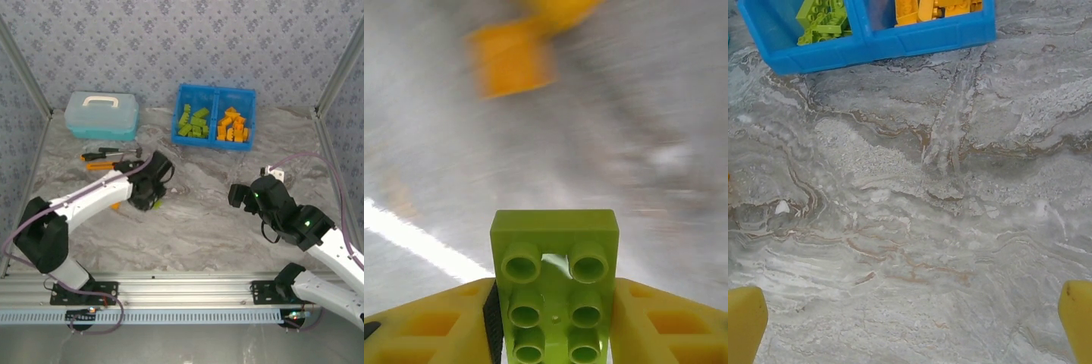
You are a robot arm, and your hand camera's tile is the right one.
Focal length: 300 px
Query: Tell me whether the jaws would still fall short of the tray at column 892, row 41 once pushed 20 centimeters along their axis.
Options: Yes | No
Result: Yes
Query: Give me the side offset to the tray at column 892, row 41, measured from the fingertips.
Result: 2.0 centimeters left.
